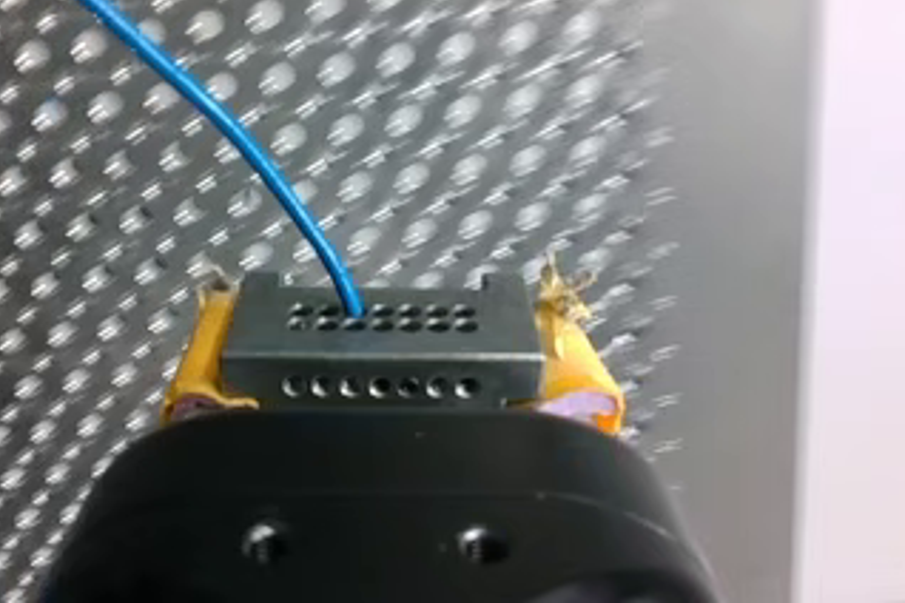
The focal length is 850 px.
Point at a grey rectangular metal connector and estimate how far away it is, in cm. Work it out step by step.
Location: (442, 345)
Edges: (229, 339), (539, 339)
Size in pixels = 539 - 229 = 310 px
Real size ≈ 4.3 cm
Distance = focal length * real size / size in pixels = 850 * 4.3 / 310 = 11.8 cm
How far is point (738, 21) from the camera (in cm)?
26.9
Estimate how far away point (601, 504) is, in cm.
7.6
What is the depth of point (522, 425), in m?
0.085
